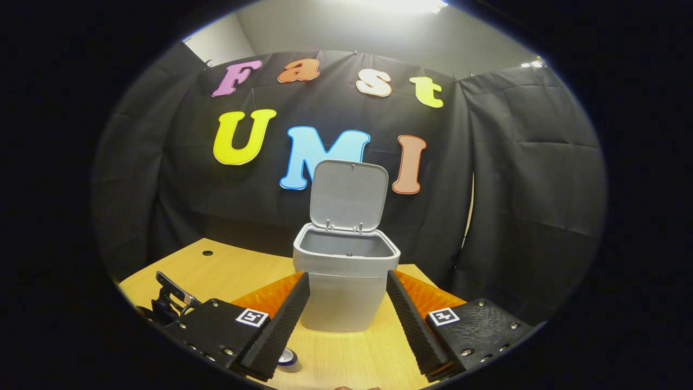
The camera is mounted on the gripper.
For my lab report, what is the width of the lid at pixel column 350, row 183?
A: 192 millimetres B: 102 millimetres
A
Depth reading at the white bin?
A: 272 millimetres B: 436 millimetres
A
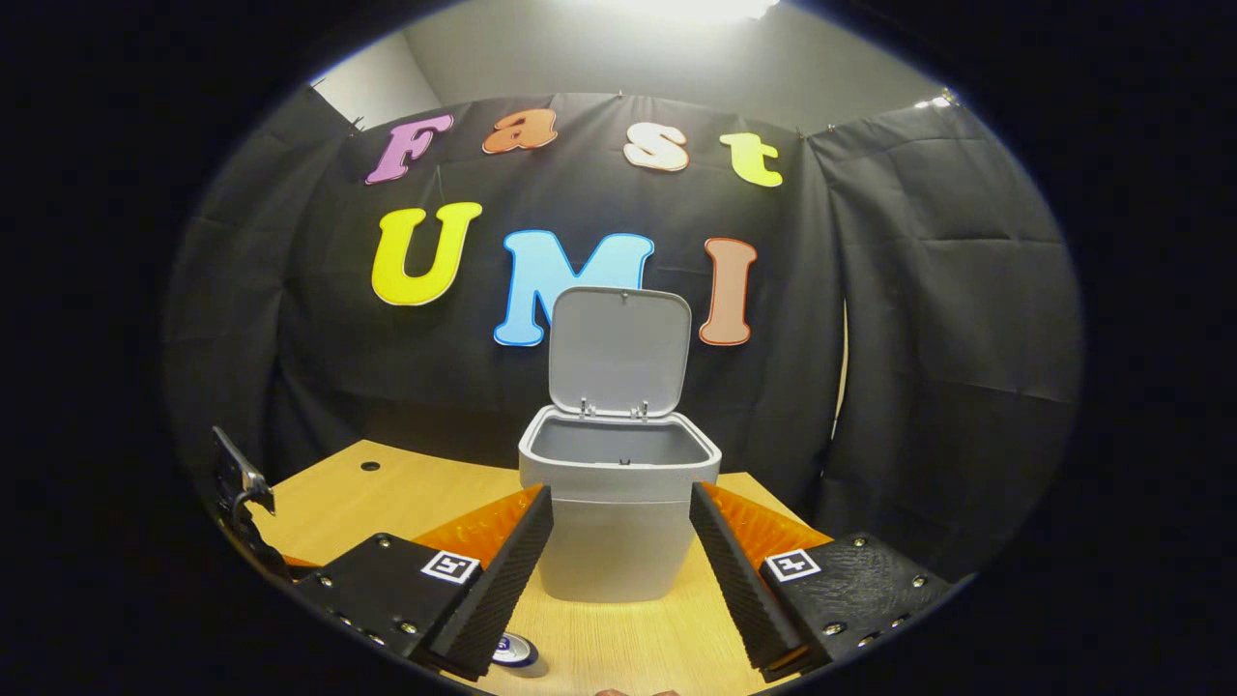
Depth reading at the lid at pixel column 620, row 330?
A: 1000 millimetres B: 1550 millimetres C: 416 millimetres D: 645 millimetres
C
